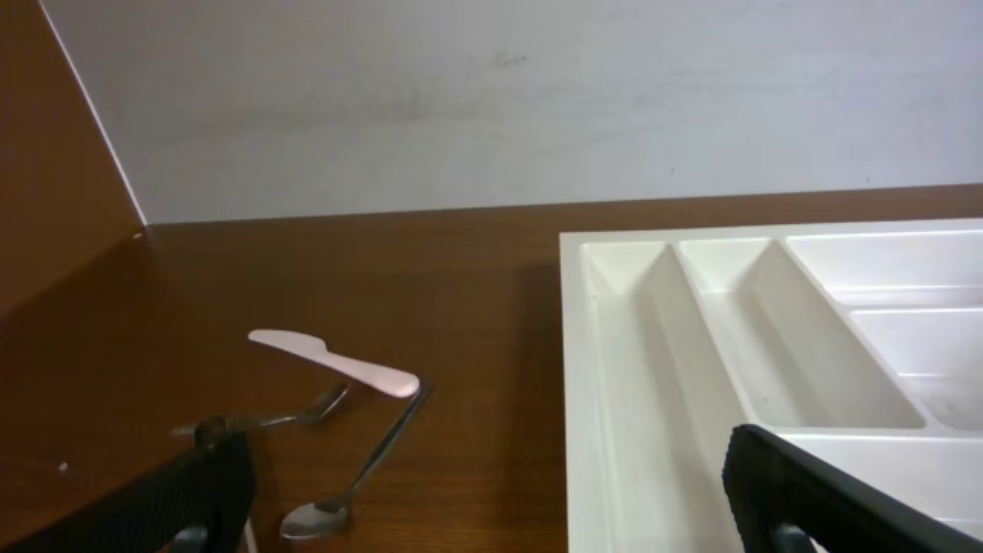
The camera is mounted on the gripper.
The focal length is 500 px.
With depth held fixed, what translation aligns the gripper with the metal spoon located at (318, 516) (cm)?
9.4 to the left, 16.3 down
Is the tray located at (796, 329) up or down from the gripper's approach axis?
down
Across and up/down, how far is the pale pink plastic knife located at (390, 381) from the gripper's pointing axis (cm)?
7.4 to the left, 15.4 down
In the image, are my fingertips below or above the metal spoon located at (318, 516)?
above
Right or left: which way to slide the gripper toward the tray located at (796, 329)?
right
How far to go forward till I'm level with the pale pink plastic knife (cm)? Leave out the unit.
22.0
